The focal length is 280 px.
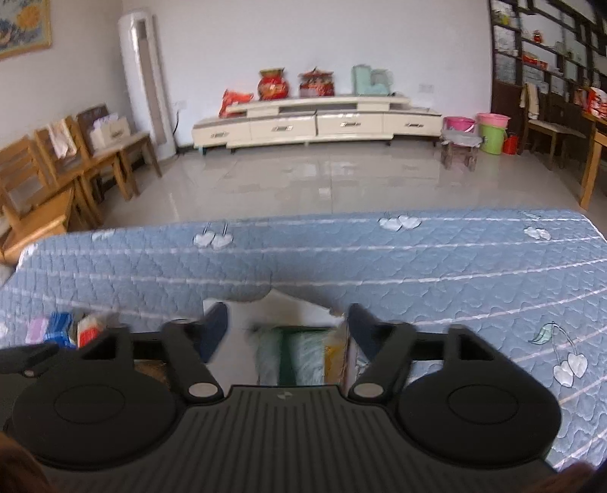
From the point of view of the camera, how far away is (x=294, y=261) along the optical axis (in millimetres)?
391

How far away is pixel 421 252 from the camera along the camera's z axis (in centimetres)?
37.8

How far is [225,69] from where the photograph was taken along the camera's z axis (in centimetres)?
212.9

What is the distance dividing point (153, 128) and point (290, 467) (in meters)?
2.738

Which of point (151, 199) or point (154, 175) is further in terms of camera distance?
point (154, 175)

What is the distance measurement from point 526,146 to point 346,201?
2.237m

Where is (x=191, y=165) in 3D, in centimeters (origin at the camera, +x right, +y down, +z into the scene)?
(-87.2, -67.1, 226.3)

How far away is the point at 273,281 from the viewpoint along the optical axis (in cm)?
36.2

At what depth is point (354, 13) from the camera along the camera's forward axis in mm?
1730

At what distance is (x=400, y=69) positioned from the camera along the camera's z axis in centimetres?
197.1

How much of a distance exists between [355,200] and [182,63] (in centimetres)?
205.3

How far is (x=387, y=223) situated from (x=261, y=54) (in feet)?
7.479

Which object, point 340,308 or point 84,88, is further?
point 84,88

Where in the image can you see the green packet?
[294, 360]

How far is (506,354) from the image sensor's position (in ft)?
0.737

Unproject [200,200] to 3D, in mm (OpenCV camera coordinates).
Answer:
(-577, -265, 1683)

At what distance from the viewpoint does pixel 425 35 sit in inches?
68.37

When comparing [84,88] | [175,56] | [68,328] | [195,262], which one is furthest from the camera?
[175,56]
